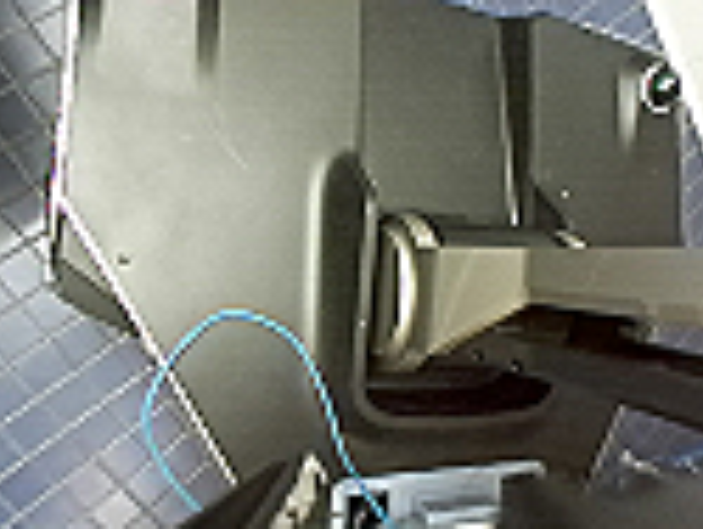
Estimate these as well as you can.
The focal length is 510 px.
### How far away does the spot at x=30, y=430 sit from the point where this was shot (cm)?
62.5 cm.

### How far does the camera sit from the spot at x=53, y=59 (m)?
0.627 m.

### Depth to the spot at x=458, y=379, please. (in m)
0.494 m.

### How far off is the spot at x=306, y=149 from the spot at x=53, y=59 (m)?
0.416 m.

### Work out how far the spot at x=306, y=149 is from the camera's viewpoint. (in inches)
16.6 in.

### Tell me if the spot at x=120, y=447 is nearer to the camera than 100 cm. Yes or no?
Yes.

